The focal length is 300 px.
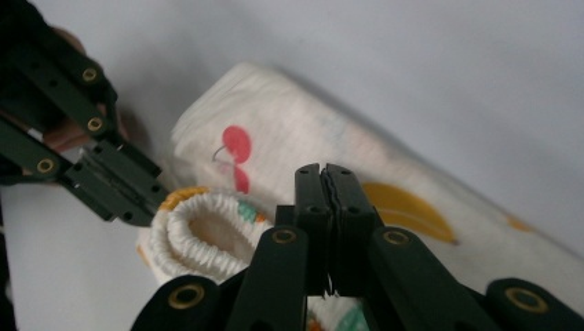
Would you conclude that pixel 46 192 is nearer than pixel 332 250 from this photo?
No

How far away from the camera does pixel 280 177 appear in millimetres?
117

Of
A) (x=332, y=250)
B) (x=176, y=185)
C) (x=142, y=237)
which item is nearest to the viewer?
(x=332, y=250)

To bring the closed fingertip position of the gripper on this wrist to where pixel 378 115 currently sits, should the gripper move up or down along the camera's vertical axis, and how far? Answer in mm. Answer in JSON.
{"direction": "up", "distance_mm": 29}

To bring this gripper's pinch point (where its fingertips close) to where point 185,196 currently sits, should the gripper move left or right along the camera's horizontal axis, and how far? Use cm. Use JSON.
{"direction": "left", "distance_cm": 4.8}

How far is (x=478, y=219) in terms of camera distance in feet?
0.307

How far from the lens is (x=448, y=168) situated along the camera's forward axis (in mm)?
112

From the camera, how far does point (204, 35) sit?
0.199 metres

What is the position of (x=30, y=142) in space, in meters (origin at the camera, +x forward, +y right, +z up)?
(0.115, -0.101, 0.009)

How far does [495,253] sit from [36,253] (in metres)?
0.275

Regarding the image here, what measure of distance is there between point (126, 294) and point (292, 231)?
0.145 m

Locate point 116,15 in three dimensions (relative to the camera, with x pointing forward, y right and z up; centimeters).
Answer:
(26.2, -15.5, 13.2)

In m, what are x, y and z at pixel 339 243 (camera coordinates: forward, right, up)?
(0.073, 0.012, -0.019)

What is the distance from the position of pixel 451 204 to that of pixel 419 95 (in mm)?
53

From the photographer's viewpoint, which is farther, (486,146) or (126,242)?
(126,242)

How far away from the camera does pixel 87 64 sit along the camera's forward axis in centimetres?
12.8

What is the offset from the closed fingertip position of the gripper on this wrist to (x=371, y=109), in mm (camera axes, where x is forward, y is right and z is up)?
(22, 27, 31)

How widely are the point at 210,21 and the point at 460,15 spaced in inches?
5.96

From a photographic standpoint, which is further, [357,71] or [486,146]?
[357,71]

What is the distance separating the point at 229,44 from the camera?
0.187 m

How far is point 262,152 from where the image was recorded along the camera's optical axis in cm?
12.1

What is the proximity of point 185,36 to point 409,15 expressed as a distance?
0.148 metres

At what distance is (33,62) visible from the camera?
0.122 meters

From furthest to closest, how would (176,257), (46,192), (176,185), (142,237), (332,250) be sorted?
(46,192) → (142,237) → (176,185) → (176,257) → (332,250)

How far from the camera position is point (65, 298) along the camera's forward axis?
185 millimetres

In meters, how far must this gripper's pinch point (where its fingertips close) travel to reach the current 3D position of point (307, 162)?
0.009

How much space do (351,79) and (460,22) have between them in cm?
5.1
